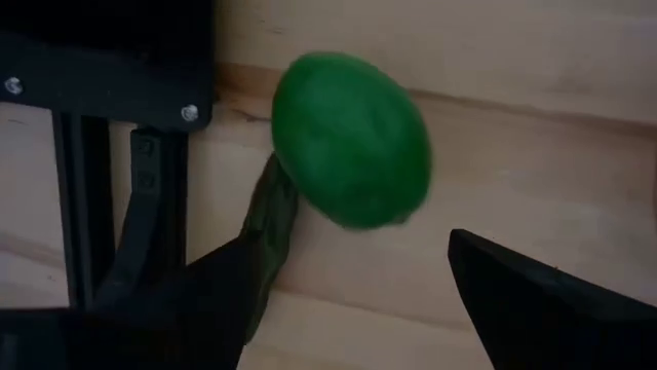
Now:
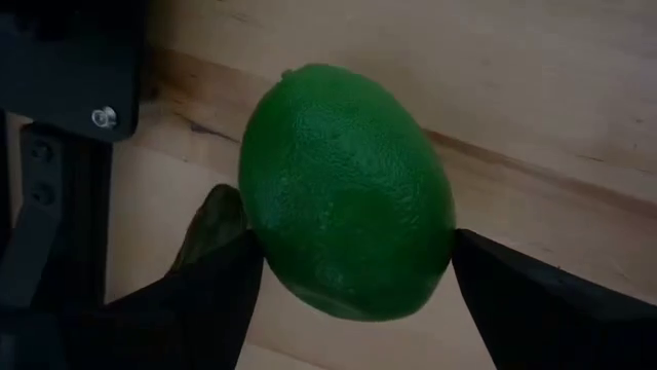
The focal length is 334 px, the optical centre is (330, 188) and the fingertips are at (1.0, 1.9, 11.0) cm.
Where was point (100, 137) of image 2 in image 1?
[187, 128]
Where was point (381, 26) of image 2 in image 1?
[381, 18]
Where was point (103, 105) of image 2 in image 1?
[188, 103]
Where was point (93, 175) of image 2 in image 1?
[178, 165]
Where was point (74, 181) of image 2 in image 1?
[167, 169]
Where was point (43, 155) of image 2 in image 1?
[147, 150]
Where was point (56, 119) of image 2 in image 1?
[156, 120]
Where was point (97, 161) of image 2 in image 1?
[179, 154]
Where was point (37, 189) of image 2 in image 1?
[142, 177]
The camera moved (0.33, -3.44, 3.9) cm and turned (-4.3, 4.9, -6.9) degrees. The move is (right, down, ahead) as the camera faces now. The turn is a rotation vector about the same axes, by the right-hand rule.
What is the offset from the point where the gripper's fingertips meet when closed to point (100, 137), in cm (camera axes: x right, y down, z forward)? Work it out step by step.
In image 1: (187, 128)
Lens distortion: small
Without the rotation = (187, 128) rotated by (4.3, -4.9, 6.9) degrees = (159, 79)
Shift in x = 159 − 100 = 59 px
Pixels from centre = 159 − 330 = -171 px
Depth = (focal length × move right − pixels from centre × move ahead) / shift = (334 × 0.33 − (-171) × 3.9) / 59 = (110.22 − (-666.9)) / 59 = 777.12 / 59 = 13.2 cm
Right of the camera = (x − centre x) × depth / focal length = (100 − 330) × 13.2 / 334 = -9.1 cm
Down from the camera = (y − centre y) × depth / focal length = (137 − 188) × 13.2 / 334 = -2.0 cm
From the fingertips = (right, down, depth) − fingertips = (-9.1, -2.0, 13.2) − (1.0, 1.9, 11.0) = (-10.1, -3.9, 2.2) cm
Would the fingertips close on that exact spot? no
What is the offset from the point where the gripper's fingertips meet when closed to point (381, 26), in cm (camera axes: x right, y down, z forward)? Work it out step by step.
In image 1: (381, 18)
Lens distortion: small
Without the rotation = (381, 18) rotated by (4.3, -4.9, 6.9) degrees = (376, -6)
Shift in y = -6 − 26 = -32 px
Pixels from centre = -6 − 188 = -194 px
Depth = (focal length × move down − pixels from centre × move ahead) / shift = (334 × (-3.44) − (-194) × 3.9) / (-32) = (-1148.96 − (-756.6)) / (-32) = -392.36 / (-32) = 12.3 cm
Right of the camera = (x − centre x) × depth / focal length = (381 − 330) × 12.3 / 334 = 1.9 cm
Down from the camera = (y − centre y) × depth / focal length = (26 − 188) × 12.3 / 334 = -6.0 cm
From the fingertips = (right, down, depth) − fingertips = (1.9, -6.0, 12.3) − (1.0, 1.9, 11.0) = (0.9, -7.9, 1.3) cm
Would the fingertips close on that exact spot? no
